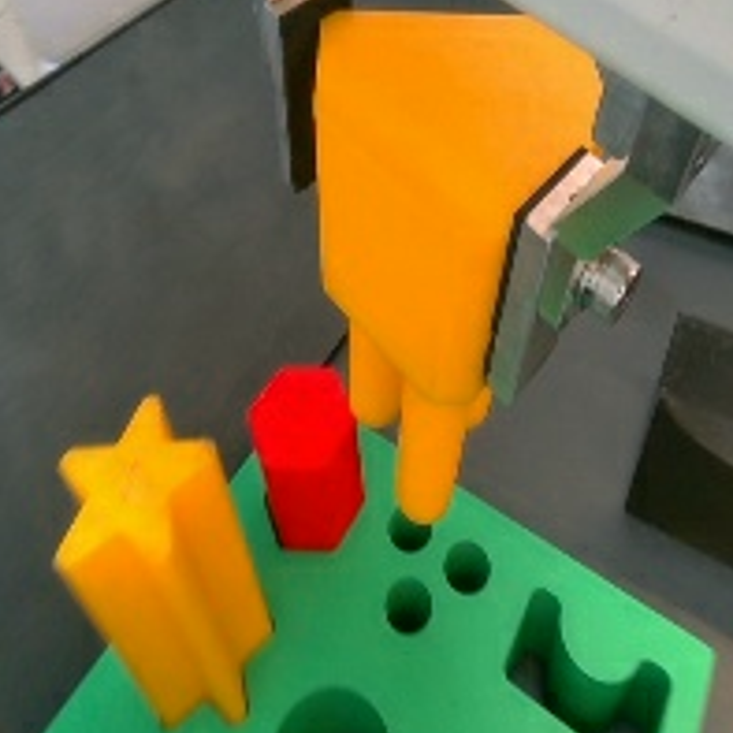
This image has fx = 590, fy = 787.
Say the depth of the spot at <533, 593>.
Depth: 26.9cm.
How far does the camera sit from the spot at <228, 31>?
41.1cm, roughly.
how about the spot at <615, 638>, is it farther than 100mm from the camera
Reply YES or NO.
YES
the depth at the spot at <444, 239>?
12.4cm from the camera.
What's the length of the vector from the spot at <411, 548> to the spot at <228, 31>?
~29.6cm
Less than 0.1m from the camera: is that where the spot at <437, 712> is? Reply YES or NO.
NO
